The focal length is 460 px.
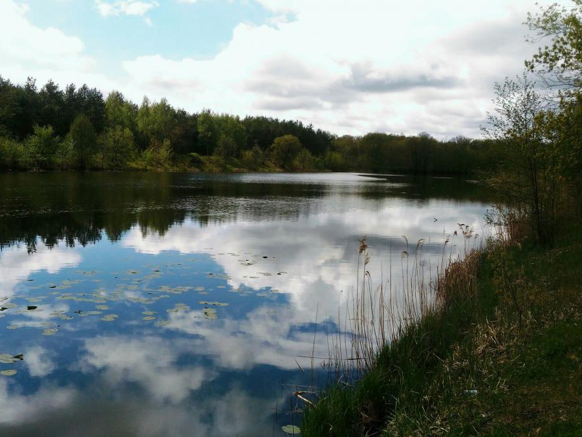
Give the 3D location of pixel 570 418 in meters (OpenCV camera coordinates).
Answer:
(3.38, 2.43, 5.76)

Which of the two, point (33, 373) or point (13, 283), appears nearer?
point (33, 373)

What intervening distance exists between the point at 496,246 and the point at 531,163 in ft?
9.99

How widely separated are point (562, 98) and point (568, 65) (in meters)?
1.02

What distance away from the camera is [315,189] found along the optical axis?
59.9 metres

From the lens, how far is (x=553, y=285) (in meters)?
11.8

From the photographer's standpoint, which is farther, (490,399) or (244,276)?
(244,276)

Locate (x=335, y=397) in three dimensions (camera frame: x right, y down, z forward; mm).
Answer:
(606, 2482, 6372)

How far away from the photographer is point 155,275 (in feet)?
45.3

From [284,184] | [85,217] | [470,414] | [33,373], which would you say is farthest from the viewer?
[284,184]

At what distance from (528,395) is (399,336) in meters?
2.45

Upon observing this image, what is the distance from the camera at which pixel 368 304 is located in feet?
39.2

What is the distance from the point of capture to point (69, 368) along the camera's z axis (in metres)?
7.67

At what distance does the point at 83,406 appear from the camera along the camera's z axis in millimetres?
6545

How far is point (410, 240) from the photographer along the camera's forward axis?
2222 centimetres

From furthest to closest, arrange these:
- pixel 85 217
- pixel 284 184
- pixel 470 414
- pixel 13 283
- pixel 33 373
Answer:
pixel 284 184 > pixel 85 217 > pixel 13 283 > pixel 33 373 > pixel 470 414

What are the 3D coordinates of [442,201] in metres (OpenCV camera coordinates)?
(14.49, -1.67, 44.76)

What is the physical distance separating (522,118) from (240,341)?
47.5 feet

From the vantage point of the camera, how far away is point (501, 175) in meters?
20.4

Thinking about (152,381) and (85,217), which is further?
(85,217)

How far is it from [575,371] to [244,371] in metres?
5.10

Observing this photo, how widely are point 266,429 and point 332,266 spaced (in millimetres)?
10003

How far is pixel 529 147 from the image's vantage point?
50.8 feet
